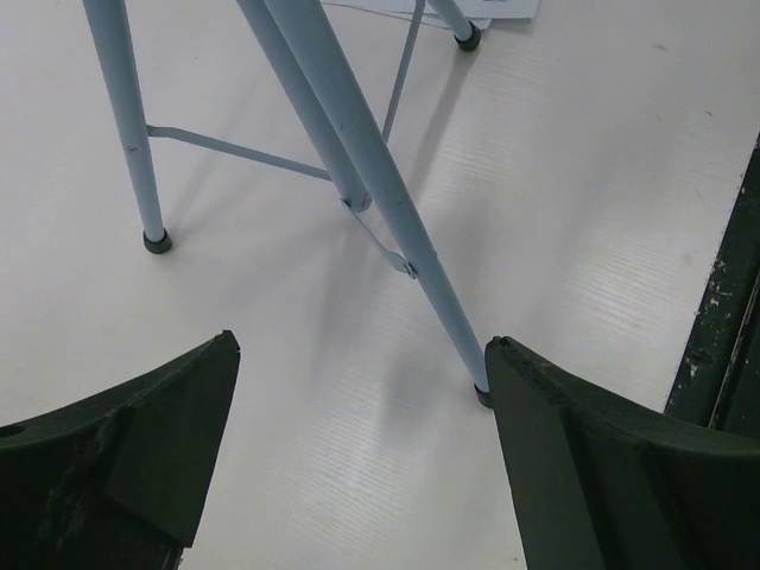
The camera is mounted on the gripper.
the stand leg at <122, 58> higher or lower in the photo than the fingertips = higher
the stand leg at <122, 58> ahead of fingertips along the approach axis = 10.8 centimeters
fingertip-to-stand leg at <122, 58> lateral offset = left 9.8 centimeters
